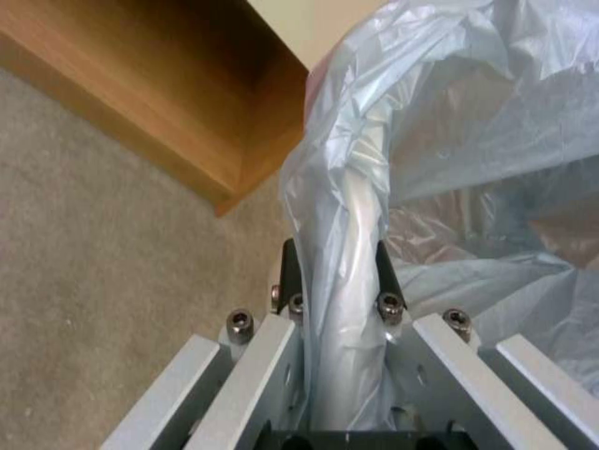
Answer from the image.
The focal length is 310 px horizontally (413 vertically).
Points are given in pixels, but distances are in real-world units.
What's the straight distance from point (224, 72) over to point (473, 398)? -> about 53.7 centimeters
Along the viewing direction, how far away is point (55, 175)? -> about 37.2 centimeters
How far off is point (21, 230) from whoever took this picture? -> about 33.9 centimeters
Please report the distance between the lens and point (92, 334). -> about 36.5 centimeters
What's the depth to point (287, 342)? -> about 8.8 centimeters
